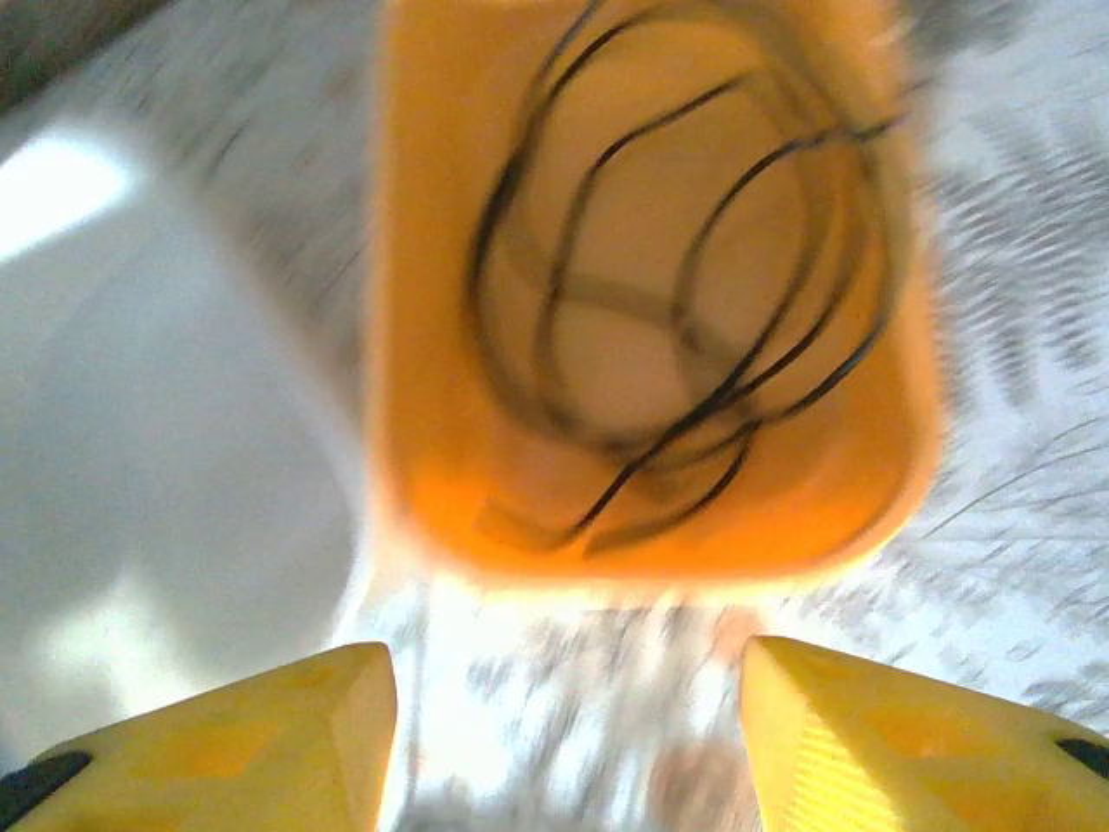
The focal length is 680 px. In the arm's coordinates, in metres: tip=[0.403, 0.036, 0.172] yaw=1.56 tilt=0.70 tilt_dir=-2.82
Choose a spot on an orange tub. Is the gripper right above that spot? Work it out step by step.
Orange tub: at (659, 546)
Where the gripper would land: (680, 604)
Offset right in the image ~ -0.005 m
Offset up in the image ~ 0.020 m
Image right, in the arm's axes = (cos(yaw), sin(yaw)) = (cos(1.56), sin(1.56)) = (0.011, 1.000)
Image up, in the arm's axes = (-sin(yaw), cos(yaw)) = (-1.000, 0.011)
Move = offset right * image right + offset up * image up = -0.005 * (0.011, 1.000) + 0.020 * (-1.000, 0.011) = (-0.020, -0.005) m
Goal = tip + move = (0.403, 0.036) + (-0.020, -0.005) = (0.383, 0.031) m
Distance to move = sqrt((-0.020)**2 + (-0.005)**2) = 0.021 m
Lined up (within 0.02 m)? 0.021 >= 0.02, so no
